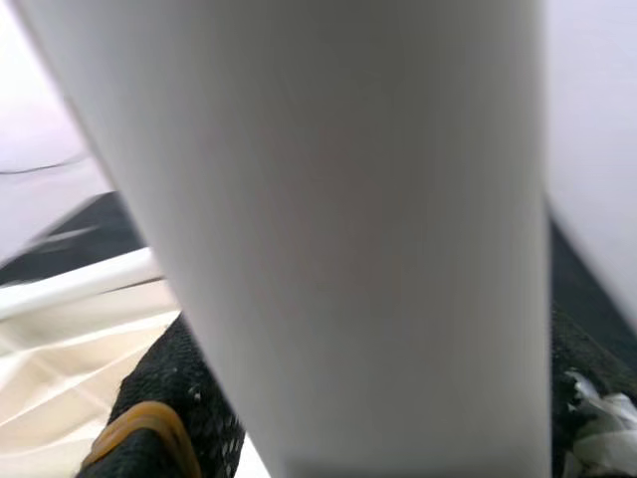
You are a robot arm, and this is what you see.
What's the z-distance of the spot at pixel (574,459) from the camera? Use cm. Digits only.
6.4
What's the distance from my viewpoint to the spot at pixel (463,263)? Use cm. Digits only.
5.5
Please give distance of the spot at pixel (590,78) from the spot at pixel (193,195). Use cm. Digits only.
33.9
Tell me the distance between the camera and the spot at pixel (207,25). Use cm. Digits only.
4.4
